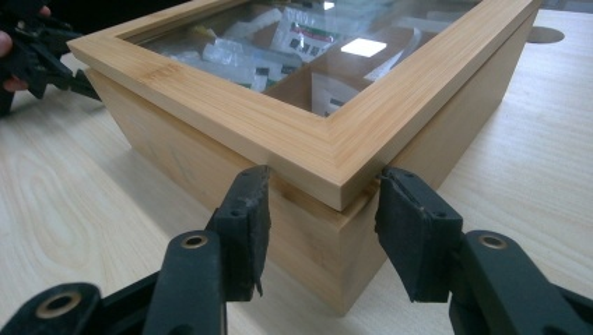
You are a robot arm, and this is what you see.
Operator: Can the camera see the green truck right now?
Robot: No.
